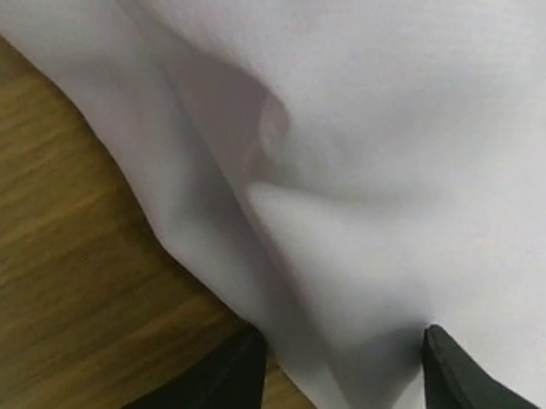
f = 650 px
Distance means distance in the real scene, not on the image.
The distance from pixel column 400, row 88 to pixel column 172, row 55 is 0.041 m.
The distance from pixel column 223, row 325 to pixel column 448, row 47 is 0.077 m.
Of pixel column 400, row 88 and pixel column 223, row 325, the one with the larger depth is pixel column 223, row 325.
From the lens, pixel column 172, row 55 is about 0.119 m away.
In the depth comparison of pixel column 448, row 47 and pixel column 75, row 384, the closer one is pixel column 448, row 47.
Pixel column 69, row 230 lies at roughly 0.133 m from the camera.
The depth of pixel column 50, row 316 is 0.136 m.
